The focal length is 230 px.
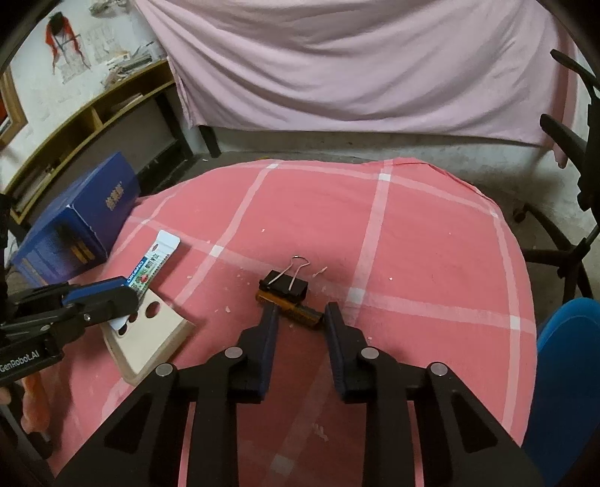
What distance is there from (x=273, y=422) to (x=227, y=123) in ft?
3.76

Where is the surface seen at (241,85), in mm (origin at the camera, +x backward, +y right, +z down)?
(-762, -233, -684)

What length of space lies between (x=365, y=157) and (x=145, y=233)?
0.99 m

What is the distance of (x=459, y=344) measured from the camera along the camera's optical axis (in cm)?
8.7

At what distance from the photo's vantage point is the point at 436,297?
108mm

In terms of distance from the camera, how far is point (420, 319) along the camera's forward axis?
0.337ft

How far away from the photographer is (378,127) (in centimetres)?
75.6

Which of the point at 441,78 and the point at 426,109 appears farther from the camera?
the point at 426,109

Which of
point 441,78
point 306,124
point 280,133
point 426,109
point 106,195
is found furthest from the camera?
point 280,133

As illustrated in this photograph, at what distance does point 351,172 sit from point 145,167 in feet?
4.54

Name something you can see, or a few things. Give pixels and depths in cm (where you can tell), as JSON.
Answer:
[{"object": "pale pink sheet", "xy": [356, 59], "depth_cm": 56.7}, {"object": "black binder clip", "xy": [285, 286], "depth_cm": 13.0}, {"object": "table", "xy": [431, 239], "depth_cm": 13.0}, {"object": "blue box", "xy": [80, 220]}, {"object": "cream phone case", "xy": [149, 337], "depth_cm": 11.2}]

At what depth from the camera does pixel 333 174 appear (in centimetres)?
18.1

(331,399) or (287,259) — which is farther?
(287,259)

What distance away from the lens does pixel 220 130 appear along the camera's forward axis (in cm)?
111.0

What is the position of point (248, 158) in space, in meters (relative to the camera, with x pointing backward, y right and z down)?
(-1.161, -0.268, -0.495)

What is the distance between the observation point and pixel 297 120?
84.5 centimetres

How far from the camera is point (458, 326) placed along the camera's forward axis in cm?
9.3

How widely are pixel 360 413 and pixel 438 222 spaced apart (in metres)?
0.13
